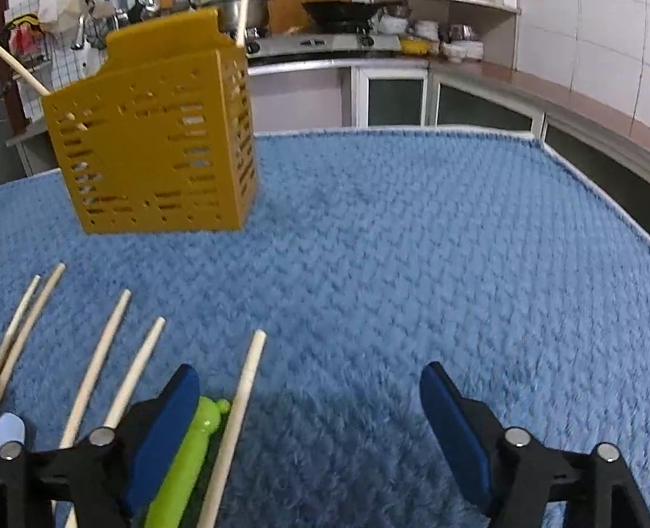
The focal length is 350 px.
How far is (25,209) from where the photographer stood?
302 millimetres

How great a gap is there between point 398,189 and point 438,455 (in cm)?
22.5

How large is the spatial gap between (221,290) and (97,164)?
5.56 inches

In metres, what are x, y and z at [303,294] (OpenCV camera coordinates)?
(-0.012, 0.017, 0.199)

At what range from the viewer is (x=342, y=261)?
22.2cm

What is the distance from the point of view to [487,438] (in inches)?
2.82

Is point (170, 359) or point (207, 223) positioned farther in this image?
point (207, 223)

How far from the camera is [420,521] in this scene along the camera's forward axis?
103 millimetres

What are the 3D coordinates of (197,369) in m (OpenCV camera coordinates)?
(-0.062, 0.052, 0.158)

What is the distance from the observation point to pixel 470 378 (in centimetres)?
15.3

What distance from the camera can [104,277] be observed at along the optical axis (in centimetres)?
20.9

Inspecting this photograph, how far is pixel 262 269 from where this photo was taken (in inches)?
8.49

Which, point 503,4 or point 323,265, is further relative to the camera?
point 503,4

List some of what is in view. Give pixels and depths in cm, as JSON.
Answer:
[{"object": "stove", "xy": [324, 44], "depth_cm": 103.3}, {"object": "fluffy blue cloth", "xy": [421, 251], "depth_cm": 23.0}, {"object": "yellow slotted utensil holder", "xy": [159, 149], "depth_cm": 20.9}, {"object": "green-handled utensil", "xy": [182, 478], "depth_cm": 10.7}]

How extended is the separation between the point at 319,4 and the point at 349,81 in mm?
370

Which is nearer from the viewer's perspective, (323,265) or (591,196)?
(323,265)

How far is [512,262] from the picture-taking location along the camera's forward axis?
8.70 inches

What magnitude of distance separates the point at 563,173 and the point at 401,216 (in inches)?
10.57
